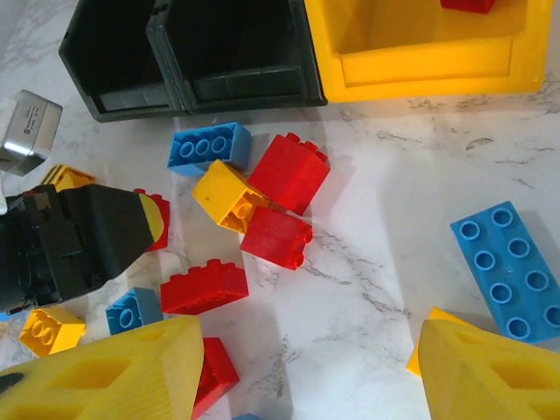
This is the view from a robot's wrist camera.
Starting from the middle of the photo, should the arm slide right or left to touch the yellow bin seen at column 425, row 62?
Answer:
Right
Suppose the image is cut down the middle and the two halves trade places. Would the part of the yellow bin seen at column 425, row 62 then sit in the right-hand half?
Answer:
No
